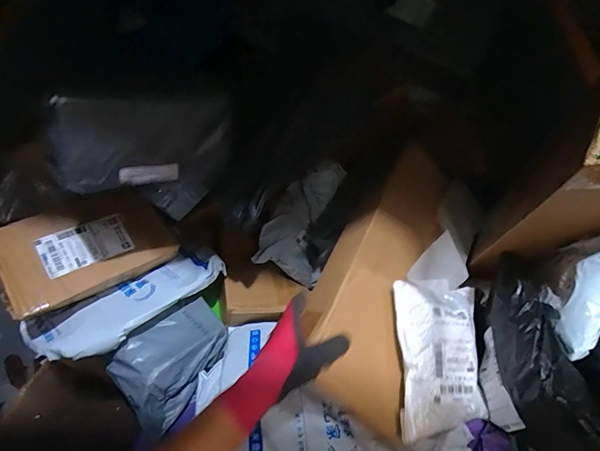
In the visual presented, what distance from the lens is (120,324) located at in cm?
56.6

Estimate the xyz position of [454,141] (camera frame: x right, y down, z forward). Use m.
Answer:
(0.403, -0.219, 0.976)

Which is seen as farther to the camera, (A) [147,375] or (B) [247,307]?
(B) [247,307]

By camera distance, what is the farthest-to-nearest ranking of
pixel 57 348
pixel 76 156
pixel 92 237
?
1. pixel 92 237
2. pixel 57 348
3. pixel 76 156

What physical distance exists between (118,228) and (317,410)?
438mm

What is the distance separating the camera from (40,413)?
0.691 m

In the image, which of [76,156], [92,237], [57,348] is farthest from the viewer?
[92,237]

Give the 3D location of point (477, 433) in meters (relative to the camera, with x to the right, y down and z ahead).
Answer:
(0.243, 0.284, 0.512)

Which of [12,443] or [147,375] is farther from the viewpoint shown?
[12,443]

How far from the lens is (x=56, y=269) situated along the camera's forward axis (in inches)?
22.69

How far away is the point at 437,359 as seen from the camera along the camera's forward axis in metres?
0.498

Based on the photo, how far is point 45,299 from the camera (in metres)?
0.559

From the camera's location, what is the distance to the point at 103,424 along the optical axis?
69.1 cm

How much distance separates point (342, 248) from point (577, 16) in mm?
722

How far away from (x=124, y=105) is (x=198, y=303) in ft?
1.156

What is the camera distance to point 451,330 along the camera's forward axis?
1.677 ft

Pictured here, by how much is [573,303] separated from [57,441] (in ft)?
2.757

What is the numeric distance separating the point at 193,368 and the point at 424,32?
2.871ft

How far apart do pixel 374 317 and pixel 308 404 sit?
17.4 cm

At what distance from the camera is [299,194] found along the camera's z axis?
720mm

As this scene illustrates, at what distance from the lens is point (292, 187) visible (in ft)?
2.444

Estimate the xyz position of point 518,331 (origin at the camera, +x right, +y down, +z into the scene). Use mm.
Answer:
(275, 134, 471)

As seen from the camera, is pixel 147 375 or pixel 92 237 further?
pixel 92 237
